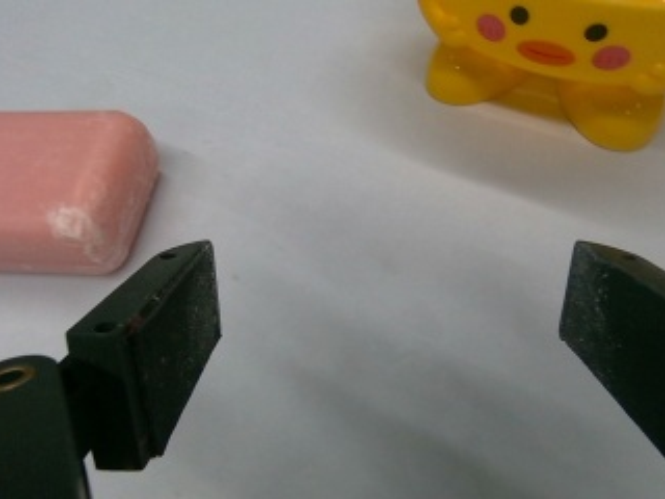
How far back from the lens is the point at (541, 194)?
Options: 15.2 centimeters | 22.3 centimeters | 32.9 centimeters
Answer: 15.2 centimeters
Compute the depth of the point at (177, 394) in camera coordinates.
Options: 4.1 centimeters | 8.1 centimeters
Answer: 8.1 centimeters
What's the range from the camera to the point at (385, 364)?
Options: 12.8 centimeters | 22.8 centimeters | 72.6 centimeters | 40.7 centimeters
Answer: 12.8 centimeters
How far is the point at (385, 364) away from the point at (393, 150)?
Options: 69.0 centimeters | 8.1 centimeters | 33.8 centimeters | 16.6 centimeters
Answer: 8.1 centimeters
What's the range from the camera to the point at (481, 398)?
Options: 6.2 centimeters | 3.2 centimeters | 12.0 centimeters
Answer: 12.0 centimeters
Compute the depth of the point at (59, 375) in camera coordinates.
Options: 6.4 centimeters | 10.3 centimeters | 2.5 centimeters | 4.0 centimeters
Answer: 6.4 centimeters
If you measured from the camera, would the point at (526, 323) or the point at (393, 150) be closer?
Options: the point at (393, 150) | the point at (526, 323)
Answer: the point at (526, 323)
